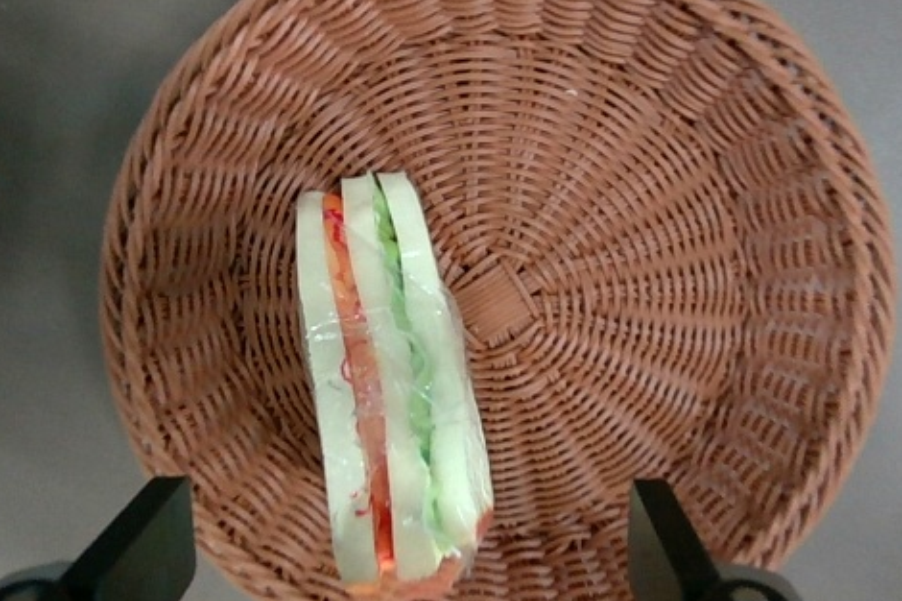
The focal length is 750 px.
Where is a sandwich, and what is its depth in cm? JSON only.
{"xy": [409, 480], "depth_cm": 22.7}
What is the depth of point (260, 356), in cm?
32.4
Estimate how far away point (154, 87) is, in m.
0.314
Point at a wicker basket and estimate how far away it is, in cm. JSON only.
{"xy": [640, 166], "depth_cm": 30.3}
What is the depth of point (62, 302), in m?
0.329
